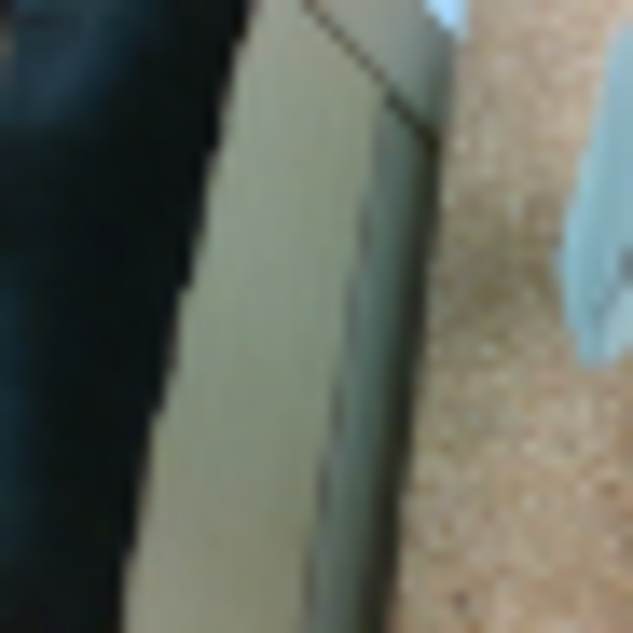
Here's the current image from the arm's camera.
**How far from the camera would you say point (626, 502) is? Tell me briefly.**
The estimated depth of point (626, 502) from the camera is 0.284 meters.

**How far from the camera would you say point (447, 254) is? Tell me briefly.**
The estimated depth of point (447, 254) from the camera is 0.343 meters.

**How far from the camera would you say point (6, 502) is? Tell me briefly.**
The estimated depth of point (6, 502) from the camera is 0.149 meters.

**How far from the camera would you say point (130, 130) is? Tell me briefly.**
The estimated depth of point (130, 130) from the camera is 0.173 meters.

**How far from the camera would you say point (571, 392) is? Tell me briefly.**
The estimated depth of point (571, 392) from the camera is 0.304 meters.

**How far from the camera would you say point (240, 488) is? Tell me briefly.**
The estimated depth of point (240, 488) from the camera is 0.305 meters.

